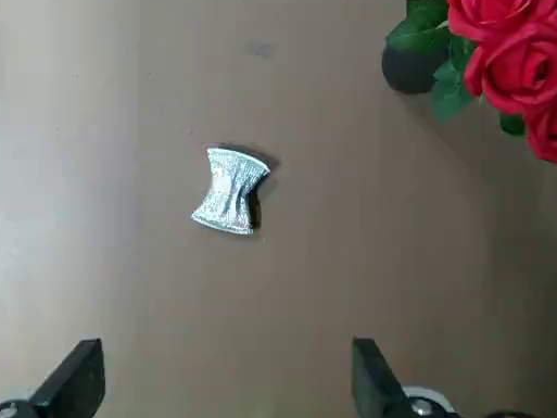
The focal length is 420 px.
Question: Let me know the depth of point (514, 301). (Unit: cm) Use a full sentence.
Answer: The depth of point (514, 301) is 71.4 centimeters.

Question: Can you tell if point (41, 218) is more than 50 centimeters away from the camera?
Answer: yes

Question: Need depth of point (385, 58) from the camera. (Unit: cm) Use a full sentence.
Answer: Point (385, 58) lies at roughly 60.0 centimeters from the camera.

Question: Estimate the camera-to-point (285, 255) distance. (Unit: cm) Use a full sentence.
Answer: Point (285, 255) lies at roughly 65.9 centimeters from the camera.

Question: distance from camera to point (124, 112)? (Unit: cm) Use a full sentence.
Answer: Point (124, 112) appears at a camera distance of 59.2 centimeters.

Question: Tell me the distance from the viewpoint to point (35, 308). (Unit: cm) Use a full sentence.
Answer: From where the picture was taken, point (35, 308) is about 62.8 centimeters away.

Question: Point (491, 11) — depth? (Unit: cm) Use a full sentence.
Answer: In camera coordinates, point (491, 11) has a depth of 27.6 centimeters.

